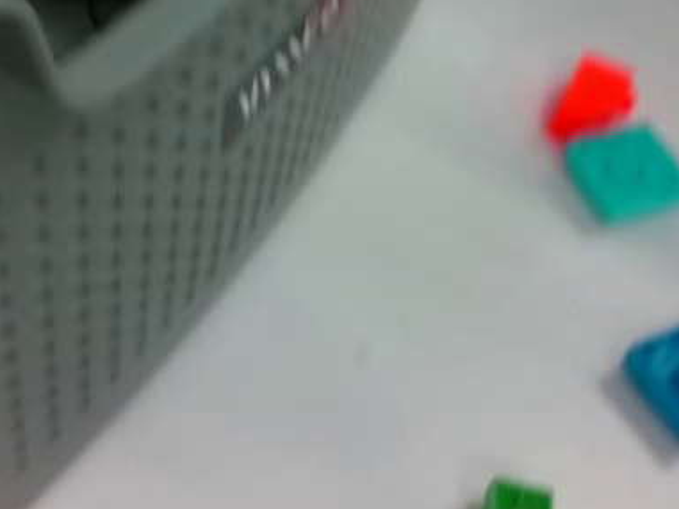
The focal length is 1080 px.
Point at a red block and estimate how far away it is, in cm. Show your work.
Position in the image: (599, 98)
Opposite edges: (565, 90), (616, 120)
Apparent span = √((616 − 565)² + (120 − 90)²) = 59 px
Physical span ≈ 2.1 cm
Distance from the camera = focal length × physical span / apparent span = 1080 × 2.1 / 59 = 38.4 cm
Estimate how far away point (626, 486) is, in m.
0.30
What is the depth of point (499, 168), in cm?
38.0
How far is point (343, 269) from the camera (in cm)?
34.6
